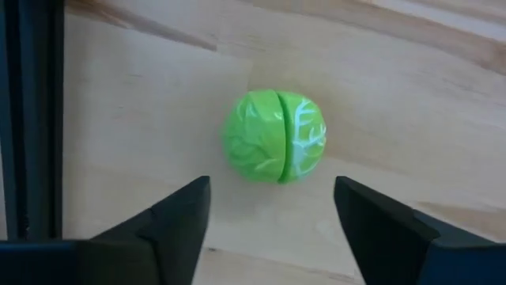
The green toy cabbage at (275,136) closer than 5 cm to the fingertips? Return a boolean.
true
